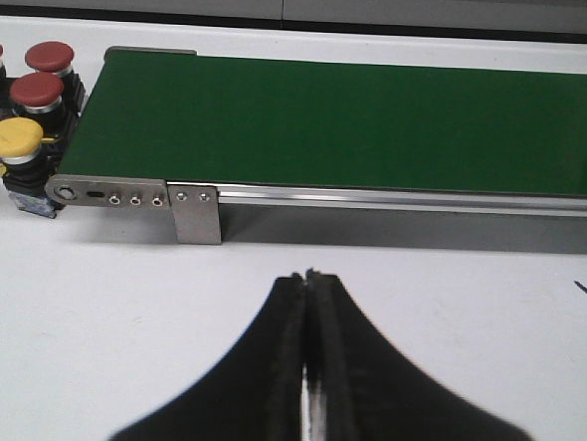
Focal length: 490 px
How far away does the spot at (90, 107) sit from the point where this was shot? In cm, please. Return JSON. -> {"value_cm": 38.3}
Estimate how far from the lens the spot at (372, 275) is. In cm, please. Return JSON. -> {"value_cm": 38.3}
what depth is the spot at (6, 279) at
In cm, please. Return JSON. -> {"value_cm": 36.5}
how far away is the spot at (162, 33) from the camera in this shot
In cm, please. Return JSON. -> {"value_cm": 57.0}
